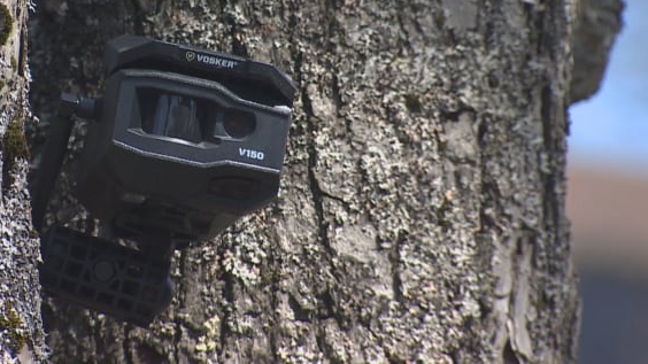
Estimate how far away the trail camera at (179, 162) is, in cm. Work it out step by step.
Endpoints: (196, 47), (127, 322)
Physical size ≈ 16.1 cm
Size in the image = sqrt((196 - 127)^2 + (322 - 47)^2) = 284 px
Focal length ≈ 10590 px
Depth = focal length * physical size / size in the image = 10590 * 16.1 / 284 = 600.3 cm
